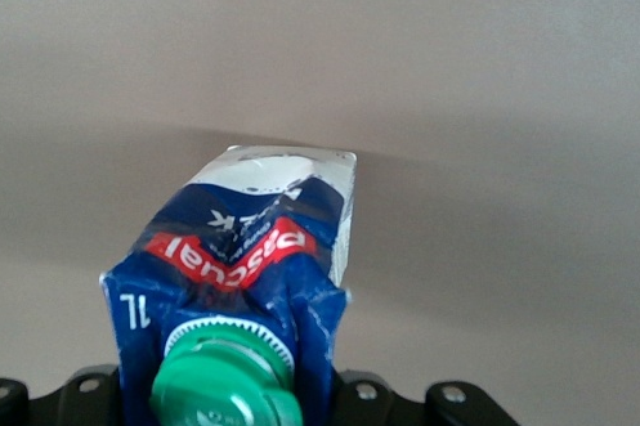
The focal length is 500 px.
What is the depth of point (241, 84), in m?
0.310
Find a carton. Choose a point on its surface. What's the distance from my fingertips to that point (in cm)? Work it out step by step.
Where the fingertips would meet: at (234, 346), depth ≈ 16.4 cm
Carton: at (240, 254), depth ≈ 13.9 cm
Ahead = object depth − fingertip depth = 13.9 − 16.4 = -2.5 cm
Right of the fingertips ≈ 0.3 cm
Down from the fingertips ≈ -3.5 cm
Total distance = √(ahead² + right² + down²) = √((-2.5)² + 0.3² + (-3.5)²) = 4.3 cm
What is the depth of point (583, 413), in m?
0.364
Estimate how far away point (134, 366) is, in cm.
11.5
